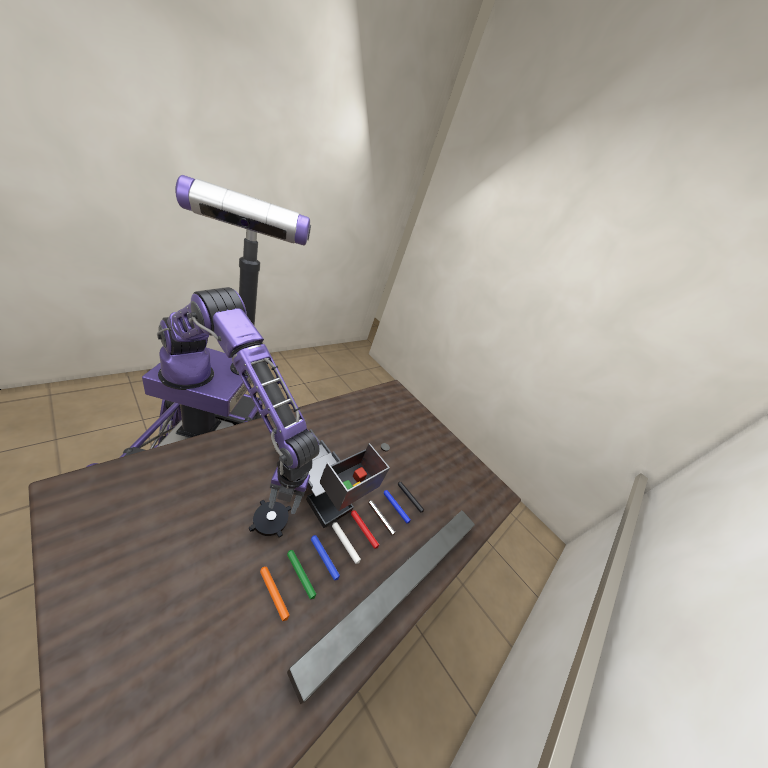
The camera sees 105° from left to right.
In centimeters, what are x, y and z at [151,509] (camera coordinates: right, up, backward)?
(-59.1, -31.9, -74.5)

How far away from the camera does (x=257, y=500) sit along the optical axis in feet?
2.782

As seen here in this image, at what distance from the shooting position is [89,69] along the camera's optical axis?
117.1 cm

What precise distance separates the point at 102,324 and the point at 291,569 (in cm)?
191.9

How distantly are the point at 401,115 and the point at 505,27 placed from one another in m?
0.709

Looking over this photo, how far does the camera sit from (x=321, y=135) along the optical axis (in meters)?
1.823

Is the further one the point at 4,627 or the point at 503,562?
the point at 503,562

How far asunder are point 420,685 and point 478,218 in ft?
8.597

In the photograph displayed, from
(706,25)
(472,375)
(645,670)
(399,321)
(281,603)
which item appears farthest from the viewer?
(399,321)

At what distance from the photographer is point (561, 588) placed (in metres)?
1.564

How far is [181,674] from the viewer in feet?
1.824

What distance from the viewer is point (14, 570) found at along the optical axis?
1123 millimetres

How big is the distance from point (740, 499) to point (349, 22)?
9.133ft

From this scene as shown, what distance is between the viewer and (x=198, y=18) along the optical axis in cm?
125.8

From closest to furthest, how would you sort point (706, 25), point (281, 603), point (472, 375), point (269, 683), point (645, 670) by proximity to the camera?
point (269, 683), point (281, 603), point (645, 670), point (706, 25), point (472, 375)

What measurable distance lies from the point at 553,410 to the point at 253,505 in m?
1.881

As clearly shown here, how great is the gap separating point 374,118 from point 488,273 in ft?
4.198

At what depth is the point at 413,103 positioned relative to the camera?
2052mm

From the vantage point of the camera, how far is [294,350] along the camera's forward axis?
2800mm

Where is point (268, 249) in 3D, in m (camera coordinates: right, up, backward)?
(-0.812, 0.946, -2.060)

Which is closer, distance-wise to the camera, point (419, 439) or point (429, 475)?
point (429, 475)

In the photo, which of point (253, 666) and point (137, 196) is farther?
point (137, 196)

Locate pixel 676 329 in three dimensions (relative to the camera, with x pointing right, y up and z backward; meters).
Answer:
(1.461, 0.272, -1.463)
